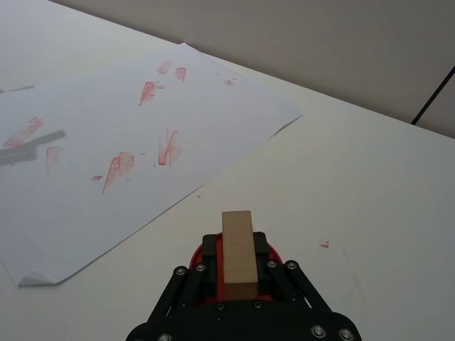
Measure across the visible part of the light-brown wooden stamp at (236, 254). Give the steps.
Physical size ≈ 1.7 cm
Edges: (223, 256), (254, 253)
Size in the image = √((254 − 223)² + (256 − 253)²) = 31 px
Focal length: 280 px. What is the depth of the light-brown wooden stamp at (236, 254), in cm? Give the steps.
Distance from the camera = focal length × physical size ÷ size in the image = 280 × 1.7 ÷ 31 = 15.4 cm
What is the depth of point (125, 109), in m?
0.302
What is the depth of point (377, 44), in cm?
32.8
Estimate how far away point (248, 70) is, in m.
0.386
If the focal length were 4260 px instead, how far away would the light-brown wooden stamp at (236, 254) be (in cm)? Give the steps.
Distance from the camera = focal length × physical size ÷ size in the image = 4260 × 1.7 ÷ 31 = 233.6 cm
